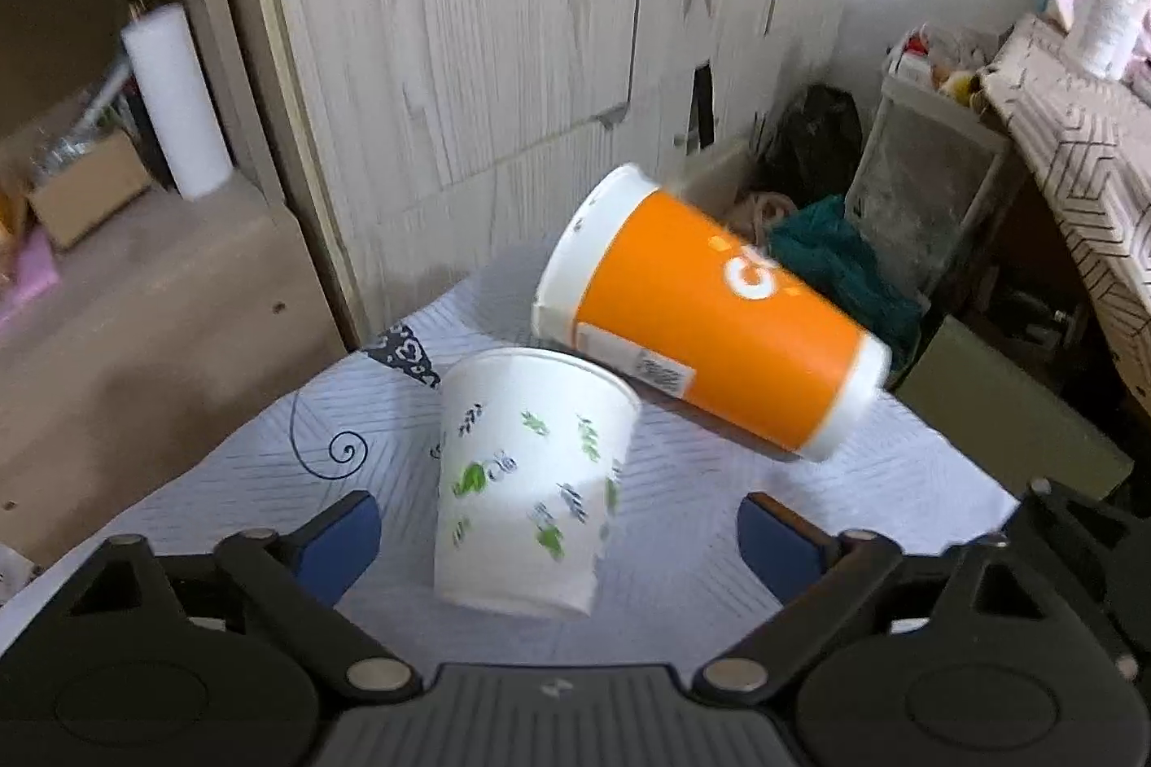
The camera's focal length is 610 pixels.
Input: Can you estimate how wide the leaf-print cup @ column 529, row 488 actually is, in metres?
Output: The leaf-print cup @ column 529, row 488: about 0.060 metres.
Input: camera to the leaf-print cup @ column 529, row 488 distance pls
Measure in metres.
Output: Somewhere near 0.181 metres.
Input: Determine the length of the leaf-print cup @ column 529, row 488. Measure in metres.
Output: It comes to about 0.087 metres.
